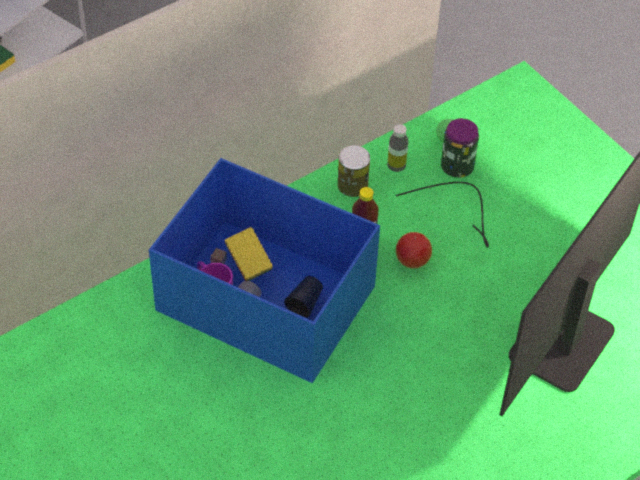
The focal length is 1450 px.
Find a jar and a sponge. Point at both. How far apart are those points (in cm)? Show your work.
Jar: at (460, 148), depth ~ 343.3 cm
Sponge: at (248, 254), depth ~ 324.2 cm
Gap across the image ~ 55.0 cm
Depth gap = 343.3 - 324.2 = 19.1 cm
Total distance = sqrt(gap across the image**2 + depth gap**2) = sqrt(55.0**2 + 19.1**2) = 58.2 cm
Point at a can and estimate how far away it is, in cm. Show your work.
Location: (353, 170)
Edges: (352, 196), (354, 146)
Size in the image = sqrt((354 - 352)**2 + (196 - 146)**2) = 50 px
Real size ~ 12.2 cm
Depth = focal length * real size / size in the image = 1450 * 12.2 / 50 = 353.8 cm
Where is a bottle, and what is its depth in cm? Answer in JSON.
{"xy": [398, 149], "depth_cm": 346.6}
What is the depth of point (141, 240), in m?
3.91
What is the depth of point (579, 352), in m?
3.20
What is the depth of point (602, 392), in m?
3.15
